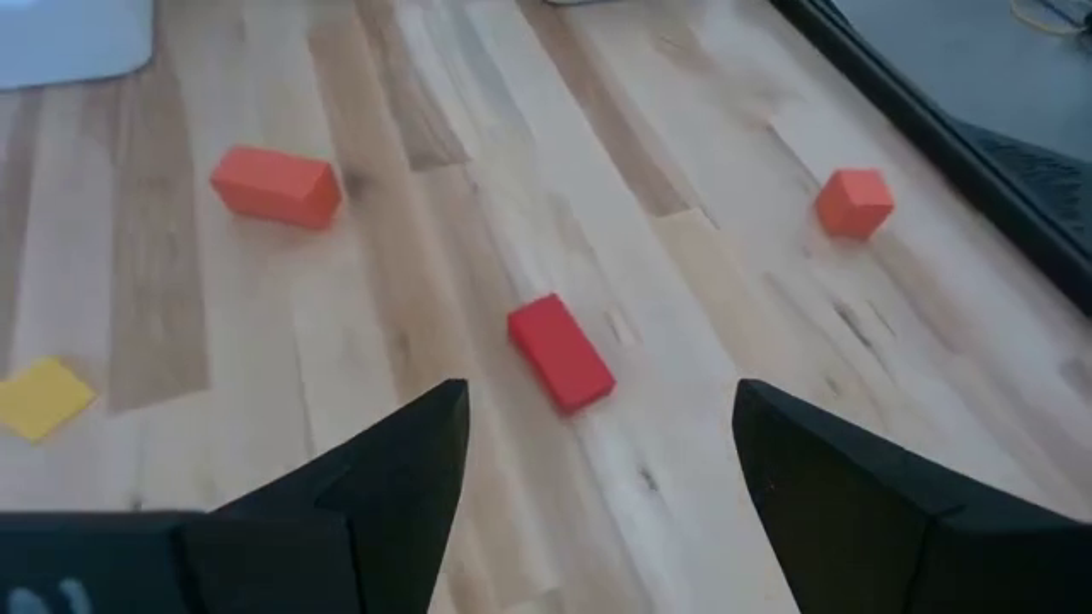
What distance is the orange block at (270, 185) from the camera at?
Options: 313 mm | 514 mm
313 mm
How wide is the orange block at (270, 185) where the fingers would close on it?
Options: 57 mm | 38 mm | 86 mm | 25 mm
38 mm
